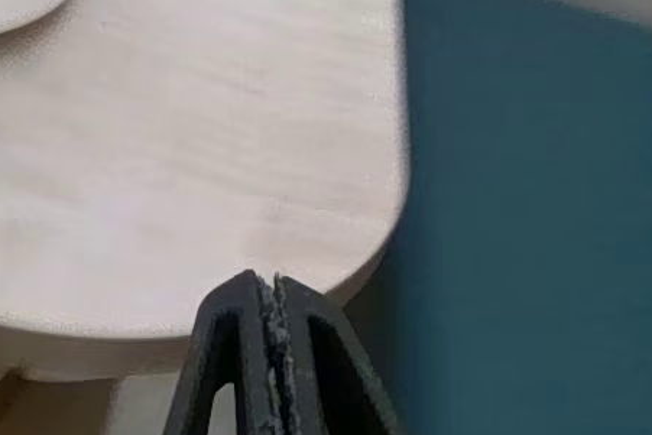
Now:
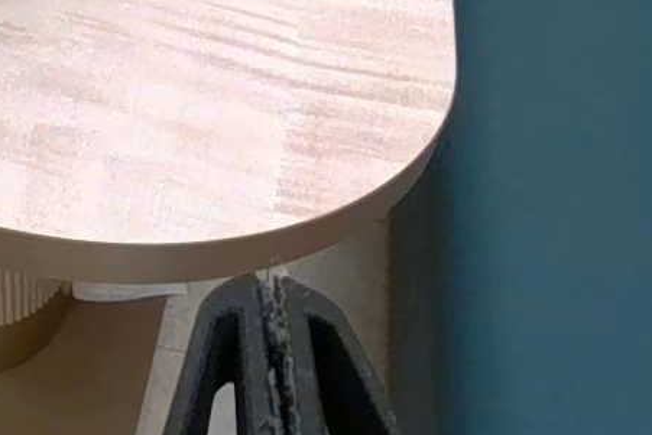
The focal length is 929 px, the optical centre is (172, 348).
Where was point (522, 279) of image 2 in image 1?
[464, 376]
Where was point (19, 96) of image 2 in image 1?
out of view
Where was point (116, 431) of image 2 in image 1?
out of view
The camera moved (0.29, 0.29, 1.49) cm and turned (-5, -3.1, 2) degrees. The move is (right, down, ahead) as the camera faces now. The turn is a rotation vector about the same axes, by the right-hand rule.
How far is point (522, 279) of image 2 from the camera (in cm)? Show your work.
Match in image 1: (464, 376)
Lens distortion: small
With the camera's turn undone = (464, 376) rotated by (5, 3.1, -2) degrees = (520, 283)
Shift in y = 283 − 279 = 4 px, too small to triangulate
Depth ≈ 73.5 cm
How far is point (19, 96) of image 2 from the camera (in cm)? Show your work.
Match in image 1: out of view, so can't triangulate
Depth ≈ 33.4 cm
